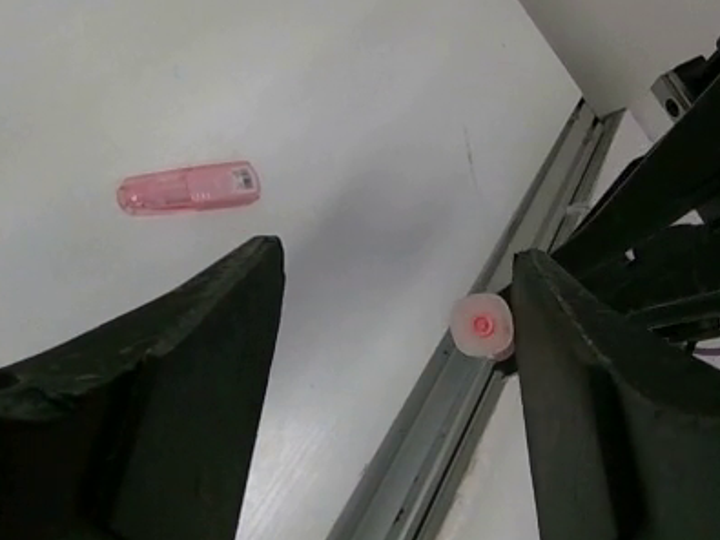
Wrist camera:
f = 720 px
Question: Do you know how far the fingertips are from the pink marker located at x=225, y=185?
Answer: 298 mm

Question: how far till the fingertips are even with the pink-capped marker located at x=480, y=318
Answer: 5 mm

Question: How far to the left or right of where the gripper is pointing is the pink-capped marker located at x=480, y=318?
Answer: 21 mm to the right

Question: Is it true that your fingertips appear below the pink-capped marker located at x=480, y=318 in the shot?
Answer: no

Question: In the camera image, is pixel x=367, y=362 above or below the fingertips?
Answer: below

